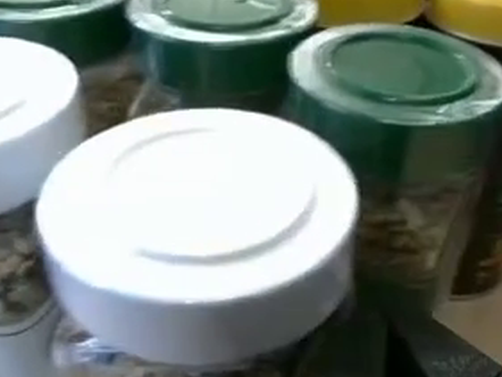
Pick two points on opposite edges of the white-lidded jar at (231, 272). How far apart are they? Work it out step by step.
True size ≈ 4.2 cm
Edge pixels: (50, 272), (351, 272)
Size in the image = 351 − 50 = 301 px
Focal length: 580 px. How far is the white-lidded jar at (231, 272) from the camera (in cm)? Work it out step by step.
Depth = focal length × true size ÷ size in the image = 580 × 4.2 ÷ 301 = 8.1 cm
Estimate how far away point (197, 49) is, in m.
0.12
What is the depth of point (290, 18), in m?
0.13
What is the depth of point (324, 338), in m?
0.09
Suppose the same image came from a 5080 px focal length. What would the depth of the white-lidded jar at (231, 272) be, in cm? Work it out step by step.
Depth = focal length × true size ÷ size in the image = 5080 × 4.2 ÷ 301 = 70.9 cm
